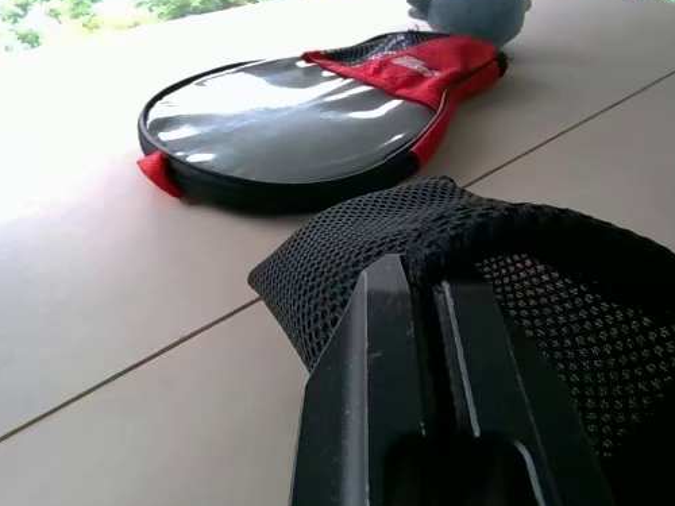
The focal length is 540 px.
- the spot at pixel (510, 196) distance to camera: 27.8 centimetres
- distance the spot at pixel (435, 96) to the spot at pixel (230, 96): 13.1 centimetres
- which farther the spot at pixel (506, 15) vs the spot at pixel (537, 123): The spot at pixel (506, 15)
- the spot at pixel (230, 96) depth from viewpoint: 34.3 centimetres
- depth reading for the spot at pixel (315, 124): 31.0 centimetres
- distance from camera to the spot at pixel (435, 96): 32.8 centimetres
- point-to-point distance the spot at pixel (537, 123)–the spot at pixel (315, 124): 14.8 centimetres
